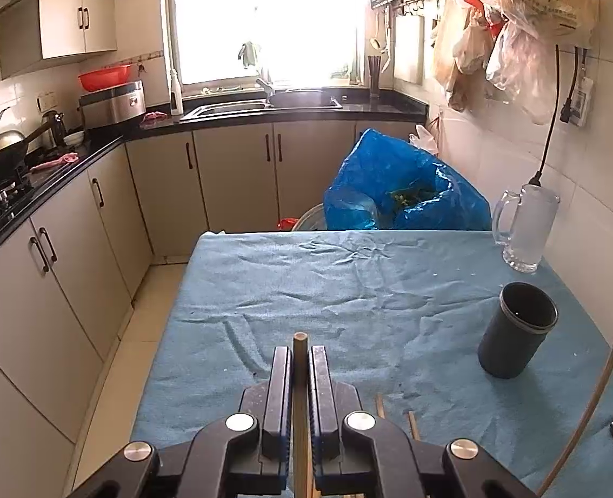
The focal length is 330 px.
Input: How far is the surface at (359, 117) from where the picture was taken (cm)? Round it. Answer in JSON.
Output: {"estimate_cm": 142}
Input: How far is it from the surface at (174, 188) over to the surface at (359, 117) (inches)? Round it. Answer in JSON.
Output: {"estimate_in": 38}
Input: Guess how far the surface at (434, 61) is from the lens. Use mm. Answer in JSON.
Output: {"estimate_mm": 1053}
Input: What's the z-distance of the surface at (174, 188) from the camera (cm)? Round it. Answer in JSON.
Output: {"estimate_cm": 156}
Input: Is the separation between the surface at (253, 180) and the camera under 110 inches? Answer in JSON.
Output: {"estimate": true}
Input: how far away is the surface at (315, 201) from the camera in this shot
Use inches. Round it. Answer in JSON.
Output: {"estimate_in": 64}
